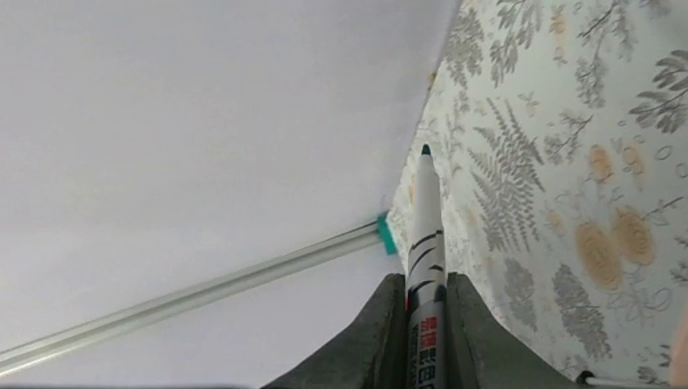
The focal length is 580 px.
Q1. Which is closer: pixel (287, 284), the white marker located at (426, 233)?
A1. white marker located at (426, 233)

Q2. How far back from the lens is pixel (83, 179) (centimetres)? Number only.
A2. 47.1

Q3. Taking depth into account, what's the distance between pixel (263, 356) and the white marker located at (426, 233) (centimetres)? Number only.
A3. 84.5

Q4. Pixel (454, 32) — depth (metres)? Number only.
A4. 0.397

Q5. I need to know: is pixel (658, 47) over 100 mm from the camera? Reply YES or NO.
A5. YES

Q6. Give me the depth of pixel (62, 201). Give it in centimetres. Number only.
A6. 49.6

